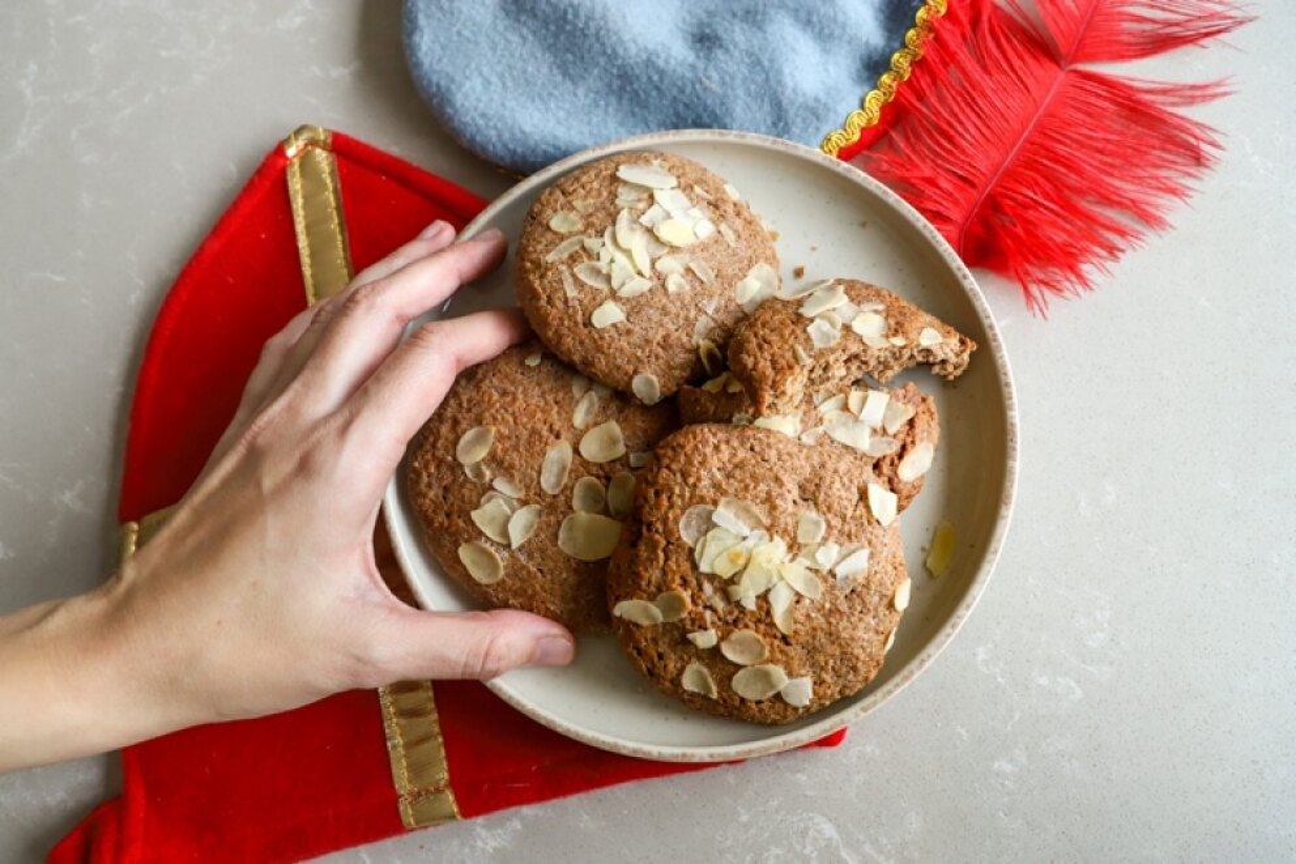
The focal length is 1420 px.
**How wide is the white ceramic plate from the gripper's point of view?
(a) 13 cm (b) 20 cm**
(b)

